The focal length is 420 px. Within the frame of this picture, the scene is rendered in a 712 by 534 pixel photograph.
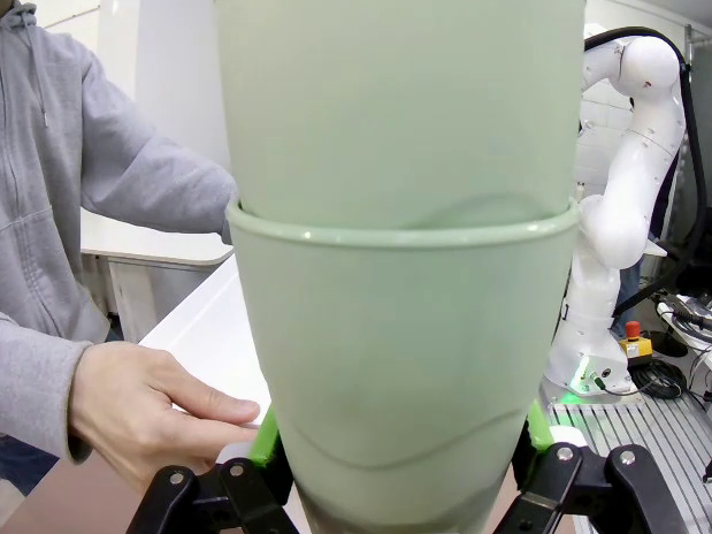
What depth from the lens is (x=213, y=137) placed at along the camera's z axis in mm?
2555

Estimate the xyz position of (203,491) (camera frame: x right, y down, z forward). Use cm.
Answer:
(-3.8, 5.6, 8.9)

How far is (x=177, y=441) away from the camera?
19.1 centimetres

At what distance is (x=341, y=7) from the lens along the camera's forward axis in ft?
0.165

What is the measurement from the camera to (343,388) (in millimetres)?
75

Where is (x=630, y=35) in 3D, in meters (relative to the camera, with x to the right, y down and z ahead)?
(0.494, -0.421, 0.552)

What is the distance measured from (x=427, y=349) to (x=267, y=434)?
0.066m

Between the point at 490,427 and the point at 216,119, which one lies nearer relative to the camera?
the point at 490,427

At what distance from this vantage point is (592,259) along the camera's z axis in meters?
0.728

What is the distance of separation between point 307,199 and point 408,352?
0.099 feet

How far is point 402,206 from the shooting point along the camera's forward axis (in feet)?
0.200

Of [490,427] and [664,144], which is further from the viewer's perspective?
[664,144]

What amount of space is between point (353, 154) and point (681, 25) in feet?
16.281

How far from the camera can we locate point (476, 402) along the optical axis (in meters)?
0.075

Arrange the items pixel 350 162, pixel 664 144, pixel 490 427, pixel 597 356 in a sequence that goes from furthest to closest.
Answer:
pixel 597 356, pixel 664 144, pixel 490 427, pixel 350 162

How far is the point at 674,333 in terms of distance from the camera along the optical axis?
87.9cm

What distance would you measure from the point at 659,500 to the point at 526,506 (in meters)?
0.033

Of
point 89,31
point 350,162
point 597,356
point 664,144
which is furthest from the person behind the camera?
point 89,31

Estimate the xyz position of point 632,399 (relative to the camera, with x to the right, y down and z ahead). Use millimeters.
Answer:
(604, 289, 742)

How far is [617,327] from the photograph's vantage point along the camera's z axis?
34.58 inches

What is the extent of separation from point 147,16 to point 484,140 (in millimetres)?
2281

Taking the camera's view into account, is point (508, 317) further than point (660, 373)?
No

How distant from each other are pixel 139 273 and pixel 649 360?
208.7 cm
